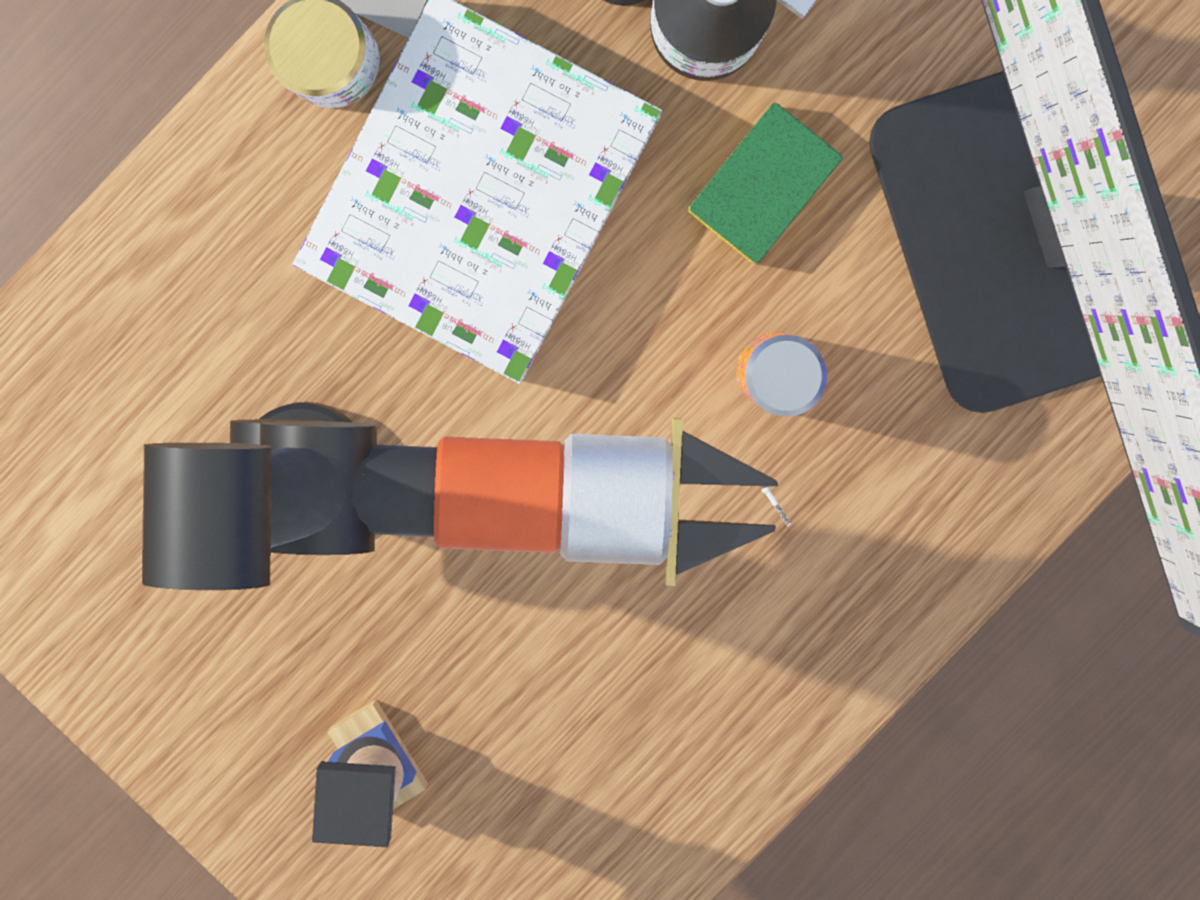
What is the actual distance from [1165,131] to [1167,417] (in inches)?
15.50

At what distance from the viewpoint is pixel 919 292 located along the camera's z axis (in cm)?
199.6

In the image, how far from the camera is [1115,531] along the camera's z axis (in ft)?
8.855

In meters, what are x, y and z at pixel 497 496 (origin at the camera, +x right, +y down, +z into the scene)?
(-0.059, 0.027, 1.681)

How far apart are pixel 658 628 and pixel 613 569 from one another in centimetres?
5.2

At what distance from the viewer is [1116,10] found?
199.5 centimetres

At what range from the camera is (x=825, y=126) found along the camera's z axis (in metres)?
2.000

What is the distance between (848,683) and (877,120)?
38.9cm

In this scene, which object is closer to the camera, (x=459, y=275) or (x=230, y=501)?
(x=230, y=501)

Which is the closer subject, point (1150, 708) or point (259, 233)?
point (259, 233)

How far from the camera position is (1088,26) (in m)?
1.526

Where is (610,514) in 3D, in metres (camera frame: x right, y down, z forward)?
(0.006, 0.037, 1.679)

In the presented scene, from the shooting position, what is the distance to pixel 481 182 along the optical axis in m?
1.940

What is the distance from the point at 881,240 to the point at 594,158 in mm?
214

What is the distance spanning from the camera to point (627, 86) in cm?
199.9

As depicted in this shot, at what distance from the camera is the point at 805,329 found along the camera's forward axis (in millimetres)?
2007

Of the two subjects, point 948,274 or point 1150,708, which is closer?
point 948,274
